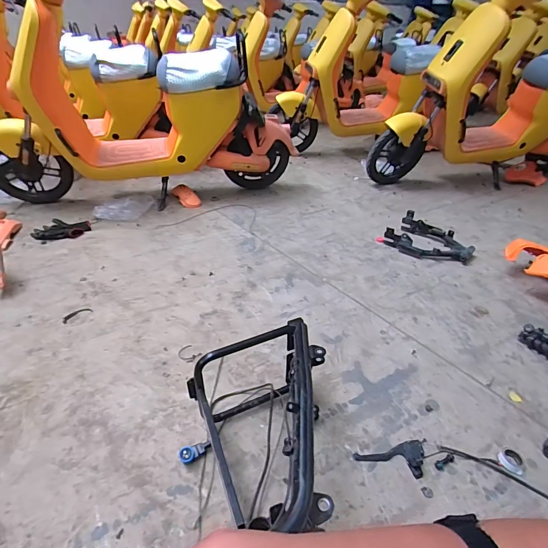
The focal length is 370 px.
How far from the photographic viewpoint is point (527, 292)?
1.30 meters

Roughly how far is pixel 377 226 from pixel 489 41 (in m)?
0.86

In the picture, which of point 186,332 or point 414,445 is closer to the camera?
point 414,445

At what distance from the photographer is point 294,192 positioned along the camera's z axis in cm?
205.1

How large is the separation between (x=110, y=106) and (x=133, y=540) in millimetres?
2058

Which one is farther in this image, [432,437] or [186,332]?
[186,332]

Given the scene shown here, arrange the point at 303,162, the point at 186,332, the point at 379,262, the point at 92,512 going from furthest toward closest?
the point at 303,162, the point at 379,262, the point at 186,332, the point at 92,512

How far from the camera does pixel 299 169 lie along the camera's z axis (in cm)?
238.2

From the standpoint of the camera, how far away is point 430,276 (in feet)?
4.57

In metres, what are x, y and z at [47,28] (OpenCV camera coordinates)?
(-0.852, -0.925, 1.406)

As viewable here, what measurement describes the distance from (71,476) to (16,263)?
3.301 feet

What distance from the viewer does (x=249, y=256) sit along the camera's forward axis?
1527mm

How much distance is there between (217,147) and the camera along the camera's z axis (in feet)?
6.06

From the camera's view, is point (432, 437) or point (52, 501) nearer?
point (52, 501)

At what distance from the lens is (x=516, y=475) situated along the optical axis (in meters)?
0.80

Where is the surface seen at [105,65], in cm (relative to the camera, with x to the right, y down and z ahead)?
(-88.0, -108.7, 194.9)

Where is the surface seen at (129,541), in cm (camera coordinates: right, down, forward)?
(-27.0, 49.9, 69.6)

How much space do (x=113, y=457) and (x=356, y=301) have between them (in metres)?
0.85

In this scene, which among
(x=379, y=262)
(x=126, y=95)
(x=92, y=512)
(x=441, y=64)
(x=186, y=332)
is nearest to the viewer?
(x=92, y=512)

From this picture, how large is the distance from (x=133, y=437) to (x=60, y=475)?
152 millimetres

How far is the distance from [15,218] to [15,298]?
2.090 ft

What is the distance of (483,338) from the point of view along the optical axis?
1137 mm

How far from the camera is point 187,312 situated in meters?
1.23
